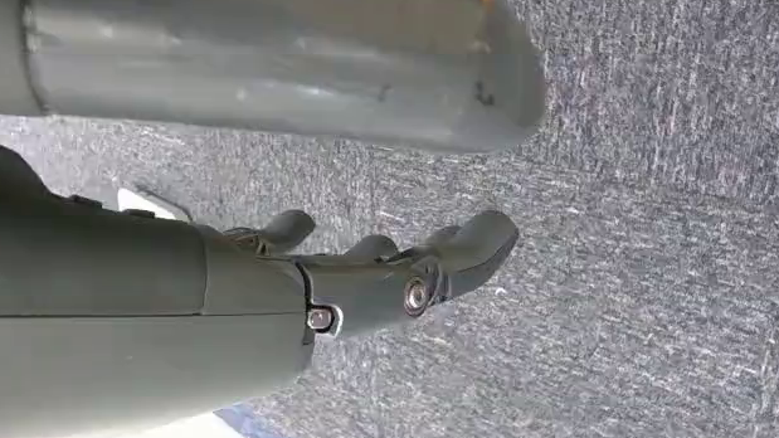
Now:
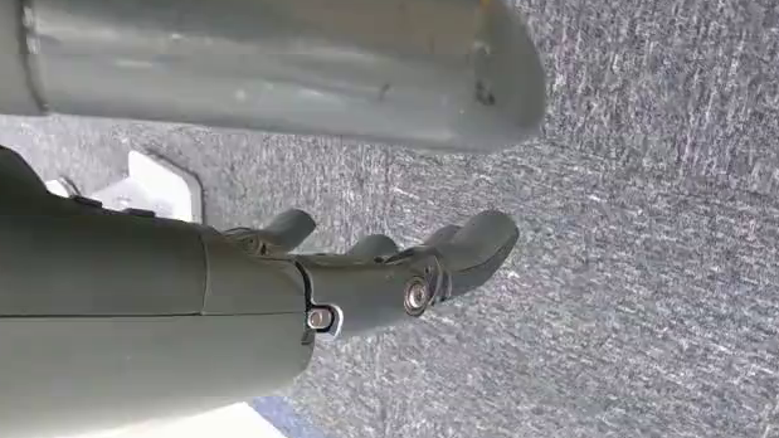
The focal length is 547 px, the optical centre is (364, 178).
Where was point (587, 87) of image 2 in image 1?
[557, 104]
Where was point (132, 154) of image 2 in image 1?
[122, 191]
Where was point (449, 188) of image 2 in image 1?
[433, 208]
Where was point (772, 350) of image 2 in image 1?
[753, 350]
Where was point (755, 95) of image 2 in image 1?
[715, 103]
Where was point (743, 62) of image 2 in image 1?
[700, 73]
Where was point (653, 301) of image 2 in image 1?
[637, 308]
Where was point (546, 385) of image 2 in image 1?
[540, 400]
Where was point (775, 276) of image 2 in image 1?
[749, 276]
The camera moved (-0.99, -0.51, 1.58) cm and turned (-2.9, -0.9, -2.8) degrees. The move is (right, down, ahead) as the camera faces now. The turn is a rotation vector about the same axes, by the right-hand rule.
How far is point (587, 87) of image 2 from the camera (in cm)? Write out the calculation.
Match in image 1: (557, 104)
Lens distortion: small
Corrected for the turn = (557, 104) rotated by (2.9, 0.9, 2.8) degrees = (572, 85)
Parallax in x = 572 - 587 = -15 px
Pixels from centre = 572 - 364 = 208 px
Depth = (focal length · move right - pixels from centre · move ahead) / parallax = (547 · (-0.99) - 208 · 1.58) / (-15) = (-541.53 - 328.64) / (-15) = -870.17 / (-15) = 58.0 cm
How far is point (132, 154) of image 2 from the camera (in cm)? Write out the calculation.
Match in image 1: (122, 191)
Lens distortion: small
Corrected for the turn = (122, 191) rotated by (2.9, 0.9, 2.8) degrees = (132, 152)
Parallax in y = 152 - 154 = -2 px, too small to triangulate
Depth by eye ≈ 142.0 cm
